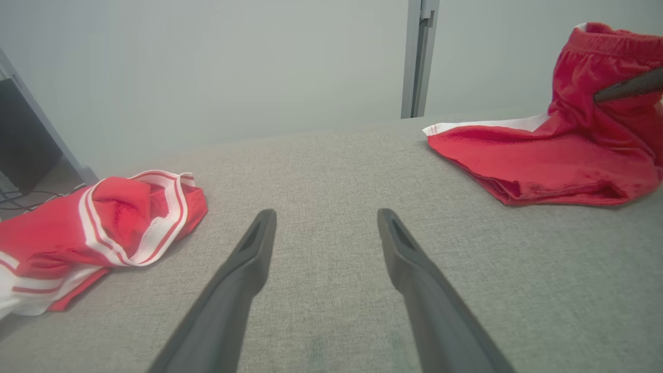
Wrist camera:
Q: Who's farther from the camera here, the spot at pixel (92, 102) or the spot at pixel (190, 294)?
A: the spot at pixel (92, 102)
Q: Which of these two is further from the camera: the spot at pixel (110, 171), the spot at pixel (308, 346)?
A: the spot at pixel (110, 171)
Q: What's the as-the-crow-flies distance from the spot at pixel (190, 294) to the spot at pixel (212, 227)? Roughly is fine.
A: about 67 millimeters
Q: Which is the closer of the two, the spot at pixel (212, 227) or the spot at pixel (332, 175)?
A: the spot at pixel (212, 227)
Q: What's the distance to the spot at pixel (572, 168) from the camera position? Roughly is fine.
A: about 223 millimeters
